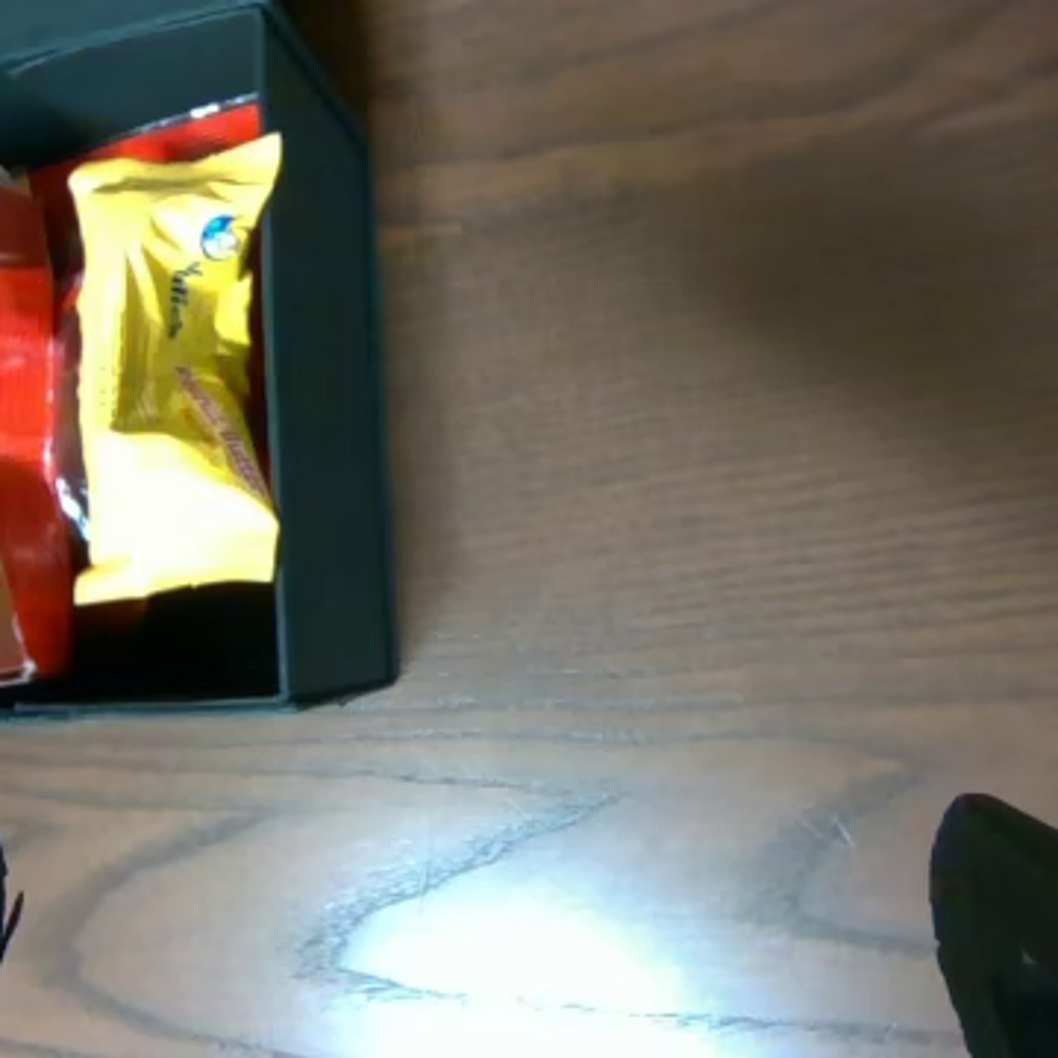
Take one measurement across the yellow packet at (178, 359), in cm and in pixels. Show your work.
Actual size ≈ 10.3 cm
Opposite edges: (176, 167), (182, 587)
Size in the image = sqrt((182 - 176)^2 + (587 - 167)^2) = 420 px
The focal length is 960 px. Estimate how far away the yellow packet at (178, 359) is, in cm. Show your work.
Distance from the camera = focal length * actual size / size in the image = 960 * 10.3 / 420 = 23.5 cm
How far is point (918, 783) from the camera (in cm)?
25.9
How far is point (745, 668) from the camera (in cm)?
27.4
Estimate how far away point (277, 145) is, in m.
0.23
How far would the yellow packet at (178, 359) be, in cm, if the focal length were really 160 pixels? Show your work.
Distance from the camera = focal length * actual size / size in the image = 160 * 10.3 / 420 = 3.9 cm
